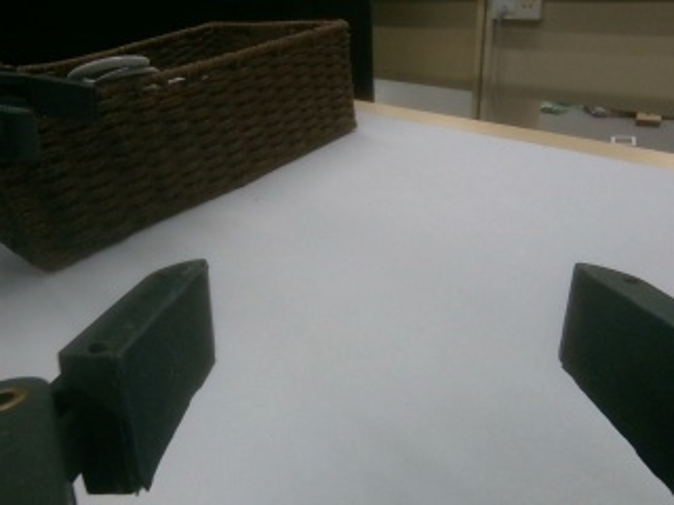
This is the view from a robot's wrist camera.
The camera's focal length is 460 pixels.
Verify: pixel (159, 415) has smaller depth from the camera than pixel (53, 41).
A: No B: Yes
B
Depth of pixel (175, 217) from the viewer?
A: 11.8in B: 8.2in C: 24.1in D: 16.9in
D
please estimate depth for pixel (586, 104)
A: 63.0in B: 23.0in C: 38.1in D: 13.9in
A
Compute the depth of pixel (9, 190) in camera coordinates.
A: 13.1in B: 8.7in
A
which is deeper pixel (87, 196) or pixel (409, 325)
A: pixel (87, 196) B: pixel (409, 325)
A
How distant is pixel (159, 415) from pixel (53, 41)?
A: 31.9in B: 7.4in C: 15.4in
A
